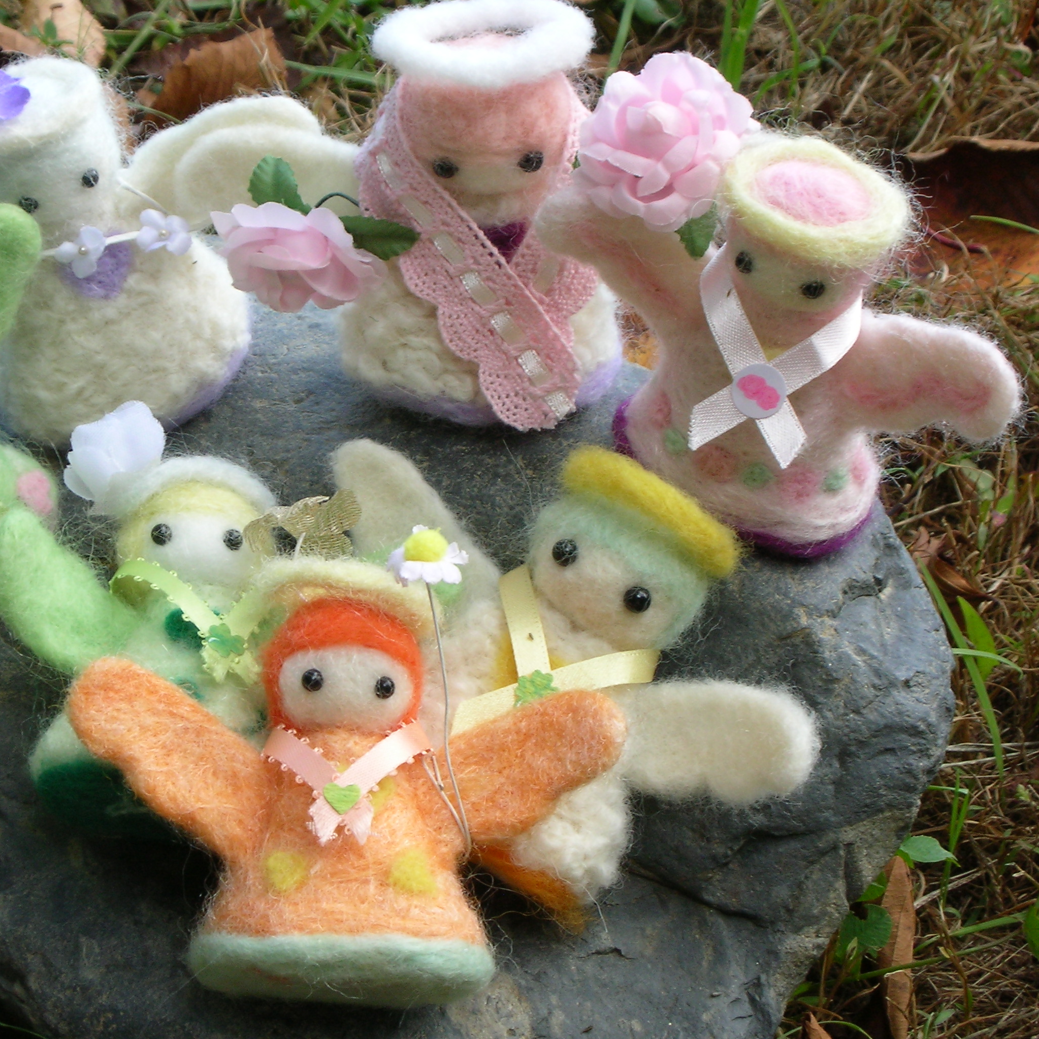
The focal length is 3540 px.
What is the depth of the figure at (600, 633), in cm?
72.5
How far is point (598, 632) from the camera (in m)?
0.699
